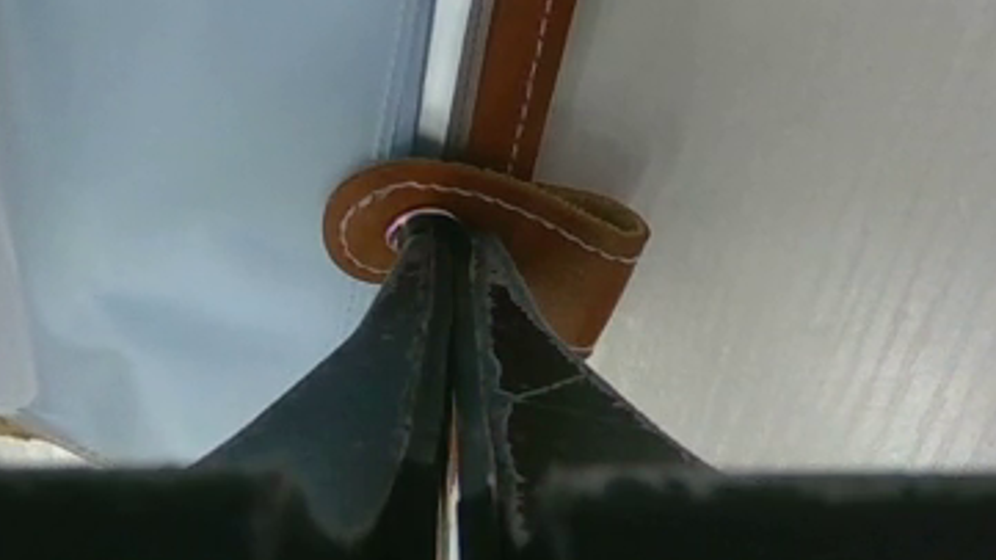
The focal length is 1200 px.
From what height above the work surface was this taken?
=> Roughly 0.124 m
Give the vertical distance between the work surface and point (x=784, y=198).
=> Roughly 0.000 m
